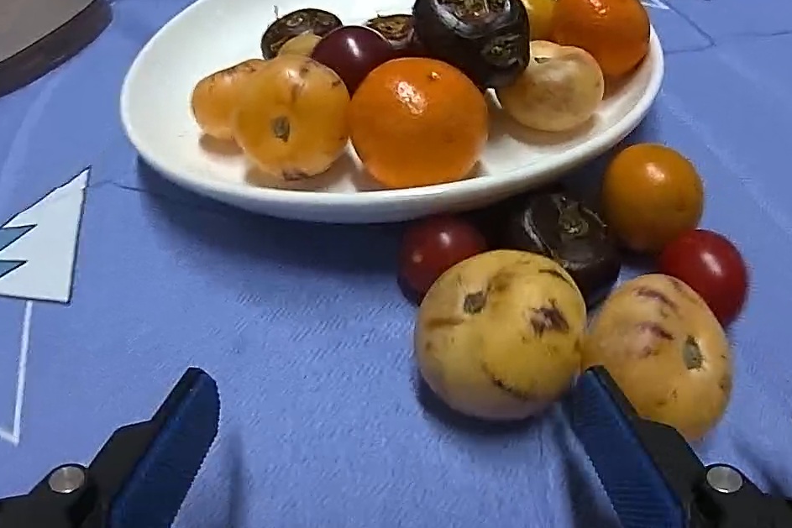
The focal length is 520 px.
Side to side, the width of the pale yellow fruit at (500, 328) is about 4.1 cm.
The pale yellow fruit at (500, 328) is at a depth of 11.3 cm.
